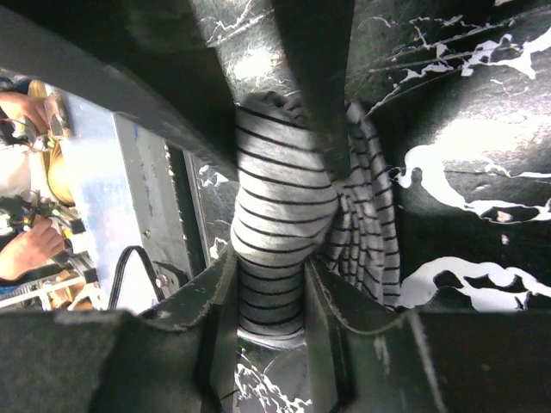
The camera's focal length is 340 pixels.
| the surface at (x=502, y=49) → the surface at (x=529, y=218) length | 5 cm. |
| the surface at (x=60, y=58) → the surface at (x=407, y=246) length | 12 cm. |
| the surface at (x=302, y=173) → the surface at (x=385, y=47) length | 5 cm. |
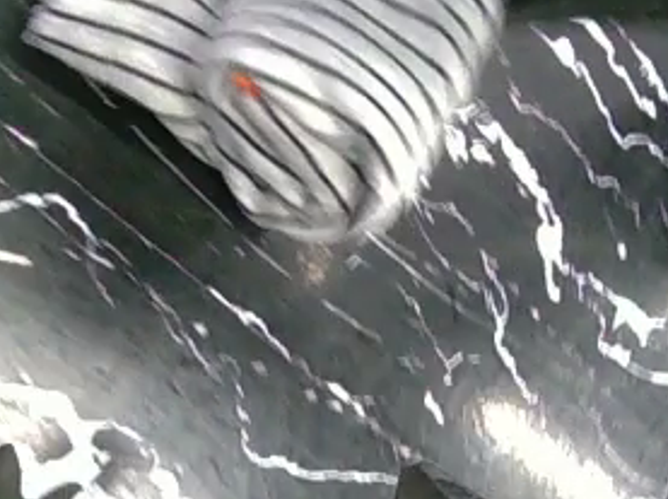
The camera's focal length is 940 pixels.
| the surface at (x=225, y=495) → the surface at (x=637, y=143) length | 17 cm. |
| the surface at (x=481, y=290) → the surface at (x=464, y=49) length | 8 cm. |
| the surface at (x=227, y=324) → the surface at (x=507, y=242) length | 9 cm. |
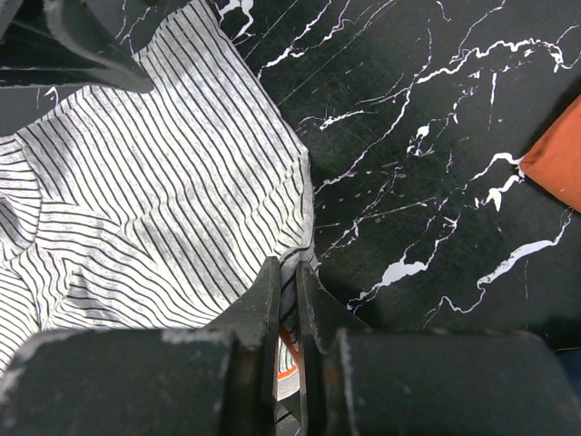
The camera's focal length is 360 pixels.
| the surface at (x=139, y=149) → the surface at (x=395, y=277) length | 18 cm. |
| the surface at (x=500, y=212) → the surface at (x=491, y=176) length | 2 cm. |
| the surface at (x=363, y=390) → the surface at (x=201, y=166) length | 20 cm. |
